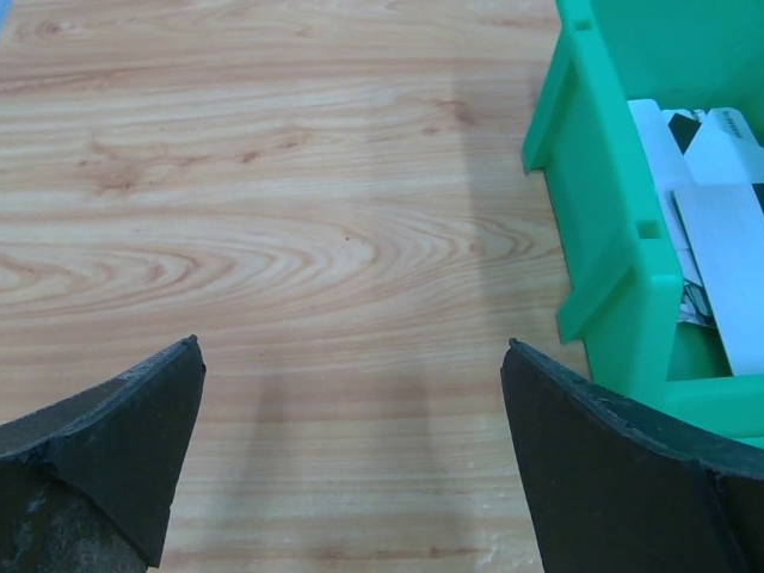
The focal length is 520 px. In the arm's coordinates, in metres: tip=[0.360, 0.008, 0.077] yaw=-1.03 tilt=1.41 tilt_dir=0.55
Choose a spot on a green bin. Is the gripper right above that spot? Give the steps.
Green bin: at (756, 56)
Where the gripper would land: (370, 416)
Offset right in the image ≈ 0.176 m
Offset up in the image ≈ 0.144 m
Image right, in the arm's axes = (cos(yaw), sin(yaw)) = (cos(-1.03), sin(-1.03)) = (0.515, -0.857)
Image up, in the arm's axes = (-sin(yaw), cos(yaw)) = (0.857, 0.515)
Move = offset right · image right + offset up · image up = 0.176 · (0.515, -0.857) + 0.144 · (0.857, 0.515) = (0.214, -0.077) m
New position = tip + move = (0.360, 0.008) + (0.214, -0.077) = (0.574, -0.069) m
Distance to move = √(0.214² + (-0.077)²) = 0.227 m
Lined up (within 0.02 m)? 0.227 ≥ 0.02, so no
